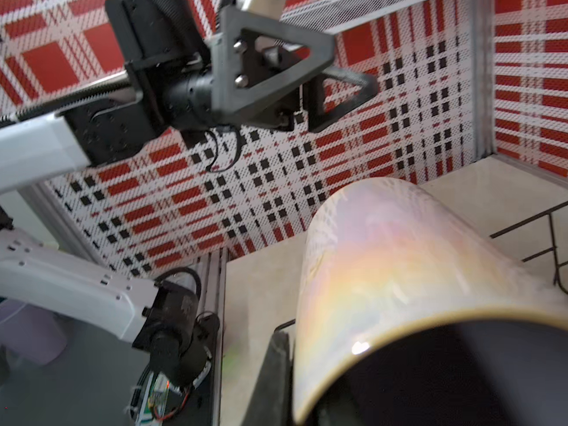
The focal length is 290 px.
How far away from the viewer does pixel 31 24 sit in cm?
52.2

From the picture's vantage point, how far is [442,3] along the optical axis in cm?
59.5

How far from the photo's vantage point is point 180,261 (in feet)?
2.568

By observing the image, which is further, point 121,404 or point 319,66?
point 121,404

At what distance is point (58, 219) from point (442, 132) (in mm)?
940

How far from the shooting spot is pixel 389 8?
49.8cm

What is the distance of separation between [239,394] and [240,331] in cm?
10.7

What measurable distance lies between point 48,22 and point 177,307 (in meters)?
0.528

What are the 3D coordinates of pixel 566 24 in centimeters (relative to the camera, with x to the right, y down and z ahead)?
(50.6, -31.7, 46.7)

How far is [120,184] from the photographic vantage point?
2.203 ft

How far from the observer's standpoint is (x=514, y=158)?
0.695m

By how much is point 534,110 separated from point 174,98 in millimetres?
735

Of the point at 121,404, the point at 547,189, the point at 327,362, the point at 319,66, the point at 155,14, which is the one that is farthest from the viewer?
the point at 547,189

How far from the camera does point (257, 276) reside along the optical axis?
64.7 cm

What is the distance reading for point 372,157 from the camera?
736mm

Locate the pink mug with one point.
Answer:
(388, 259)

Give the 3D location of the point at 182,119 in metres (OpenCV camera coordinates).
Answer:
(-0.100, -0.088, 0.291)

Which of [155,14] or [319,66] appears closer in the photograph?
[319,66]
